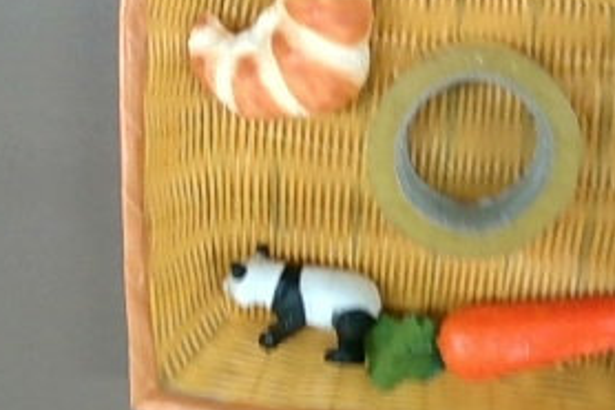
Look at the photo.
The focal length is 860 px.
**Question:** In this image, is the tape at (x=496, y=224) narrower than 7 cm? Format: JSON
**Answer:** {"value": false}

**Question:** what is distance of the tape at (x=496, y=224) to the camera
(in centimeters) Roughly is fine. Format: JSON
**Answer:** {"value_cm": 46}

**Question:** What's the depth to the basket at (x=602, y=3) (centimeters)? Roughly is fine. Format: JSON
**Answer:** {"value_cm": 47}

**Question:** From the croissant at (x=299, y=65), how far is the tape at (x=496, y=224) (centimeters)? Roughly is fine. Format: JSON
**Answer:** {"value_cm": 13}

